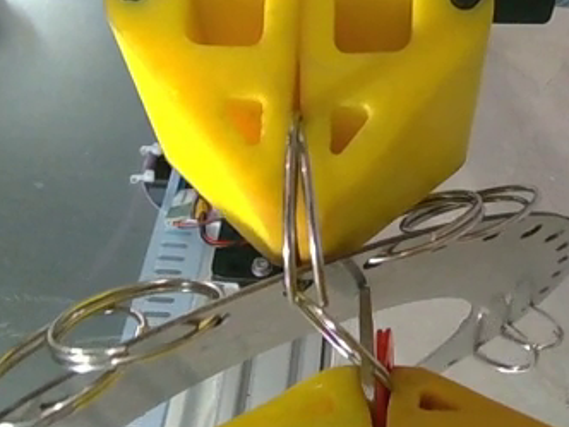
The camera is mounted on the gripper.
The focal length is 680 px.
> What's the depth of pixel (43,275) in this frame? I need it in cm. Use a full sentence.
Pixel (43,275) lies at roughly 48.7cm from the camera.
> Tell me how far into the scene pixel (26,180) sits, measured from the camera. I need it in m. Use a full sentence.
The distance between the lens and pixel (26,180) is 0.537m.
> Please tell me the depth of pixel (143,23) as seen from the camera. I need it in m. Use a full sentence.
The camera sees pixel (143,23) at a depth of 0.085m.
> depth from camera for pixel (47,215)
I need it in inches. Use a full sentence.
Pixel (47,215) appears at a camera distance of 20.4in.
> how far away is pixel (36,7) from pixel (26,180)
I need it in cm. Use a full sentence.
As the crow flies, pixel (26,180) to pixel (36,7) is 21.9cm.
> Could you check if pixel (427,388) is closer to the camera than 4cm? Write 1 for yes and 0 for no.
0
